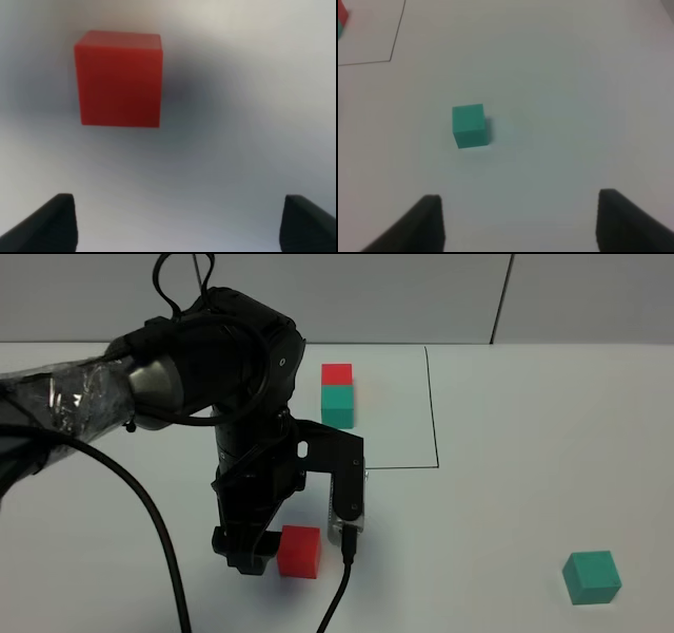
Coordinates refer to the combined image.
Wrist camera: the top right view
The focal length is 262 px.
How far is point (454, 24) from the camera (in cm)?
49.3
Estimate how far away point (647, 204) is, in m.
0.30
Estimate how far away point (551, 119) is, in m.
0.37
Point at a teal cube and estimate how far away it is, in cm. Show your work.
Position in the image: (469, 124)
Edges: (469, 105), (473, 147)
Span in the image = sqrt((473 - 469)^2 + (147 - 105)^2) = 42 px
Real span ≈ 5.6 cm
Distance from the camera = focal length * real span / span in the image = 262 * 5.6 / 42 = 34.9 cm
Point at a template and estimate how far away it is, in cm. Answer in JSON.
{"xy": [369, 39], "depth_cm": 47.3}
